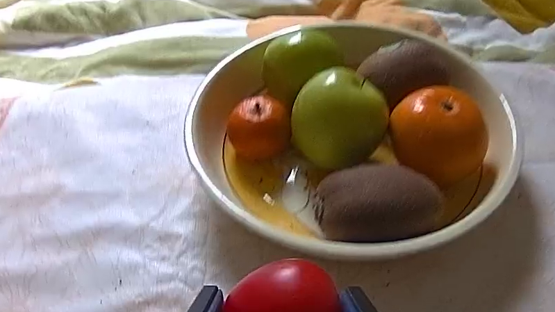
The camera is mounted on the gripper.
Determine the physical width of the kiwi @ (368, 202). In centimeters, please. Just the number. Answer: 4.0
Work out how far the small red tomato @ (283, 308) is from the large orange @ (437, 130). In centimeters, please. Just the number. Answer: 17.5
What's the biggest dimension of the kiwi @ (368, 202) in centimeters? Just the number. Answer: 6.4
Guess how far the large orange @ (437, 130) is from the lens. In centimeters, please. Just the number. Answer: 27.0
